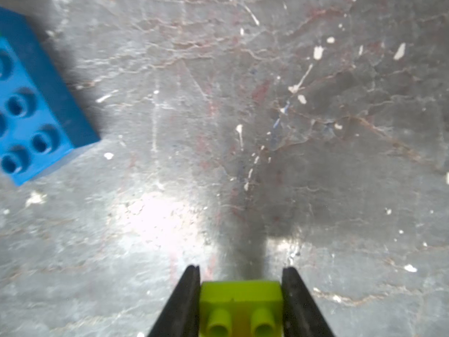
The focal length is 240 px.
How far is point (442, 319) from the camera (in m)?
0.125
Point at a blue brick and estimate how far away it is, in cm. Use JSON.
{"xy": [9, 88], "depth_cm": 9.7}
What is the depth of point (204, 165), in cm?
11.6
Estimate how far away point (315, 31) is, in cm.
10.6
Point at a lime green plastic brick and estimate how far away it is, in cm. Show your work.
Location: (240, 306)
Edge pixels: (200, 318), (281, 318)
Size in pixels = 281 - 200 = 81 px
Real size: about 2.7 cm
Depth = focal length * real size / size in pixels = 240 * 2.7 / 81 = 8.0 cm
